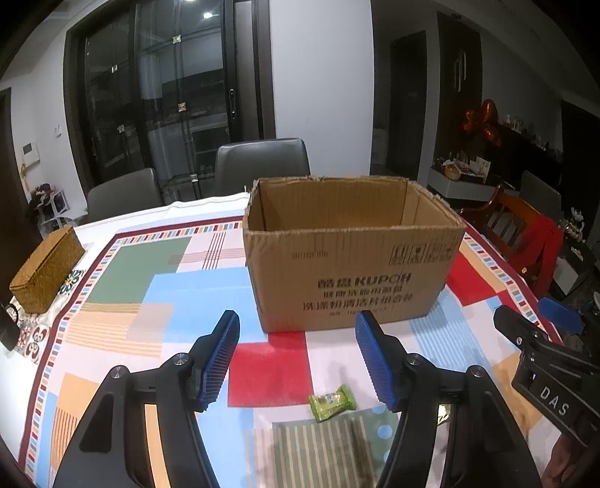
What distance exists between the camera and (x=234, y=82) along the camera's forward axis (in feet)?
3.420

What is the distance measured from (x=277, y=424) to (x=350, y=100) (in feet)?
4.726

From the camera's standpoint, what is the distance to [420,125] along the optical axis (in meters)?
2.152

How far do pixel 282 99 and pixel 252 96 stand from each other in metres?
0.202

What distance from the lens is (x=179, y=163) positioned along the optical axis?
4.393 feet

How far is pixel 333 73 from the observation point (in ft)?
3.245

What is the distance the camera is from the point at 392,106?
8.908 feet

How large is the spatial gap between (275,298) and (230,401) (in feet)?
0.424

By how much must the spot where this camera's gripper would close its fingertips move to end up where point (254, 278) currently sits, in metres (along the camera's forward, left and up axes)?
(0.090, 0.041, 0.013)

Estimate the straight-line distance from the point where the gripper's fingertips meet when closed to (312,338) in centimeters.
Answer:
16.3

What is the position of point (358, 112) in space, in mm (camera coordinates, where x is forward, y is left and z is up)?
(1146, -362, 843)

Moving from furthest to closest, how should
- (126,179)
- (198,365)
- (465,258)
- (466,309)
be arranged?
(126,179)
(465,258)
(466,309)
(198,365)

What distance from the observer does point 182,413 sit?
50mm

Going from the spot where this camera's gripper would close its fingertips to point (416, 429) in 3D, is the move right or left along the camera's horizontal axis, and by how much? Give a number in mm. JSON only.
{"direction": "right", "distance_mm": 34}

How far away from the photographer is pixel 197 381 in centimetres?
6.7

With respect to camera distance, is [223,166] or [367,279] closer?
[367,279]

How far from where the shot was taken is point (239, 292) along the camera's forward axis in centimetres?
34.4

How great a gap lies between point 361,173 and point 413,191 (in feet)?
3.929

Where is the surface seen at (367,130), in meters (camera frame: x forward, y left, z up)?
(1.214, -0.427, 0.760)

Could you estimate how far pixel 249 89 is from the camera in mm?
1080

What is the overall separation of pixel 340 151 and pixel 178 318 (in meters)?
1.306

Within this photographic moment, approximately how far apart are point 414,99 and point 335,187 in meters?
2.947

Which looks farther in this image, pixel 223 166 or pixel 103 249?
pixel 223 166

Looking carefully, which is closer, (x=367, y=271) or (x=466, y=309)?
(x=367, y=271)

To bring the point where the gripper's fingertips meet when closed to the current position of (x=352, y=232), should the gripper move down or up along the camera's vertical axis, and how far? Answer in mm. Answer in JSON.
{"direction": "up", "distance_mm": 54}

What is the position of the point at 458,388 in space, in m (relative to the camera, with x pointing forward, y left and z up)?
(0.059, -0.060, -0.049)

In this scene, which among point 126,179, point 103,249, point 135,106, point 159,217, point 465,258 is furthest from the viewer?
point 135,106
